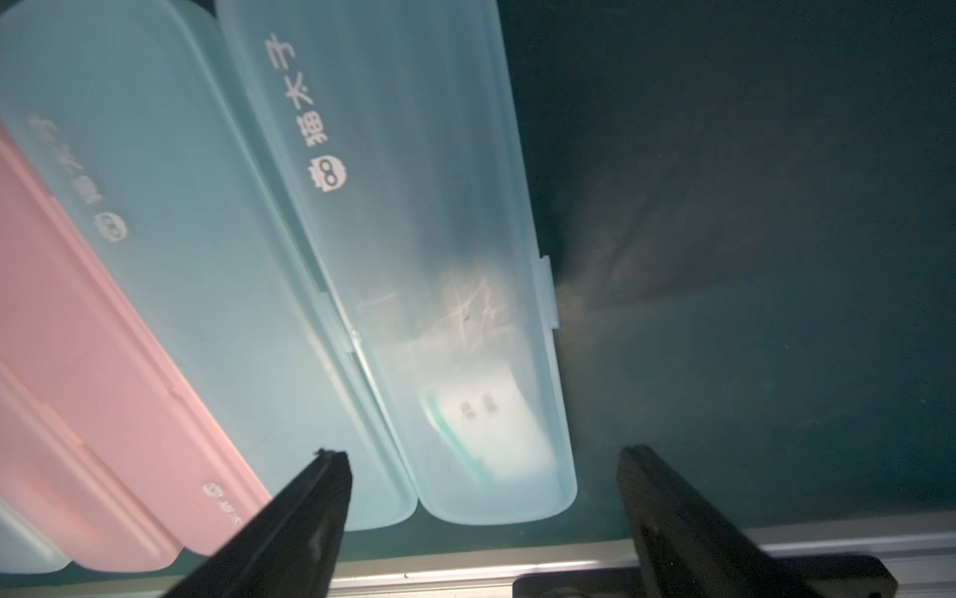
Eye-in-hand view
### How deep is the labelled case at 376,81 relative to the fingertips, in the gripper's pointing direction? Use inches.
approximately 2.0 in

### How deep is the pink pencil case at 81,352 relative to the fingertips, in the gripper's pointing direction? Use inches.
approximately 2.2 in

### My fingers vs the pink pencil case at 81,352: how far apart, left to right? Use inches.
6.9 in left

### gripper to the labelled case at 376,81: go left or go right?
left

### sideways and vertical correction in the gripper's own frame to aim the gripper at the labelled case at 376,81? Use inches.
1.4 in left / 3.7 in up

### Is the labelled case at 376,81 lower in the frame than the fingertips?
no

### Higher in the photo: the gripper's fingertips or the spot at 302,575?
the gripper's fingertips

